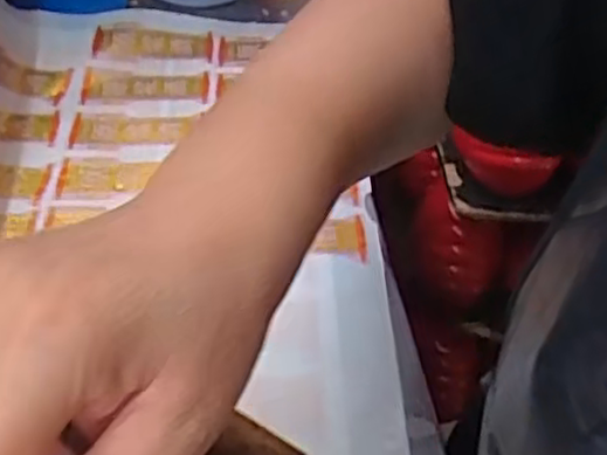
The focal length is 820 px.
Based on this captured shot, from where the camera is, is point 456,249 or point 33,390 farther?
point 456,249

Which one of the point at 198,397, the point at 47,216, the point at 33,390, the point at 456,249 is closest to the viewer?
the point at 33,390

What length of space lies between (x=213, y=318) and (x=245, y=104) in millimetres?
98

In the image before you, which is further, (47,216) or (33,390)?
(47,216)

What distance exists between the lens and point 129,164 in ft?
1.714

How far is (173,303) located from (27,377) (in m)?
0.042

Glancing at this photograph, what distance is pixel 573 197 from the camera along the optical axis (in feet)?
1.011

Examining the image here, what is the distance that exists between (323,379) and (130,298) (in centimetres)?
24.2

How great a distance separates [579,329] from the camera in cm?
27.9

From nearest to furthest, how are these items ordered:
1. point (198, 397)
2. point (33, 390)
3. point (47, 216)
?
point (33, 390)
point (198, 397)
point (47, 216)

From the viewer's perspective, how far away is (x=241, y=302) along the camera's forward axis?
22.6 centimetres

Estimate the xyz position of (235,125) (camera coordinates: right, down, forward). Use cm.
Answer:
(-2.4, -3.5, 27.9)

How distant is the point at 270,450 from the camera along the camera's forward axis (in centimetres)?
26.4

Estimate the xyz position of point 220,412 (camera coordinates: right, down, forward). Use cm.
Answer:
(-2.2, 4.8, 21.7)

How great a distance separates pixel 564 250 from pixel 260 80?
0.406 ft

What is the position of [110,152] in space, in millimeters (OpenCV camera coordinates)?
(-129, -50, 534)

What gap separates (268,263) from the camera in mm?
240

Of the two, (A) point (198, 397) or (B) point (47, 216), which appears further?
(B) point (47, 216)

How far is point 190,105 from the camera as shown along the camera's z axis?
571mm

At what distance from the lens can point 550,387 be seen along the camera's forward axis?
28.6 cm

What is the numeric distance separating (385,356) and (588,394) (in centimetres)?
18.6

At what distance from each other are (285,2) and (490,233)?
1.047 ft

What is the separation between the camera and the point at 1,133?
54.7 centimetres
